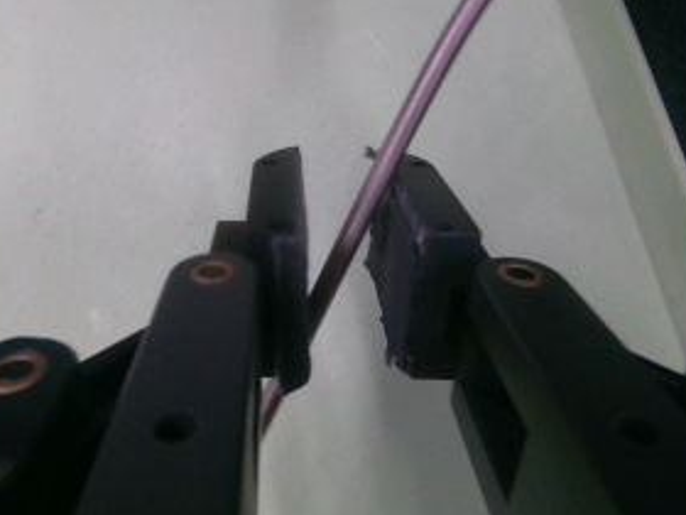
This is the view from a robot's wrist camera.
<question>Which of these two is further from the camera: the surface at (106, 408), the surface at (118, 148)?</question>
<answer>surface at (118, 148)</answer>
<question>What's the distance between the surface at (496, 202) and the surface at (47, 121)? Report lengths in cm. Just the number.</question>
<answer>14.1</answer>
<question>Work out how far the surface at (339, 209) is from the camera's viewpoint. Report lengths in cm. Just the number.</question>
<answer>15.3</answer>
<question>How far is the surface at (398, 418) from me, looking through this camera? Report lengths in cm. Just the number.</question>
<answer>14.3</answer>
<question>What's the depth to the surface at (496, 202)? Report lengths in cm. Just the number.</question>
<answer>15.1</answer>
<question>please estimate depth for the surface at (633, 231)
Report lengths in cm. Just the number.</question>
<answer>14.7</answer>
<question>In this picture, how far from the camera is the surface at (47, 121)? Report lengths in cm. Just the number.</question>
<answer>16.3</answer>
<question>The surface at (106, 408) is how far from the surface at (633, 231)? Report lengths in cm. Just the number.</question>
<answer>13.6</answer>
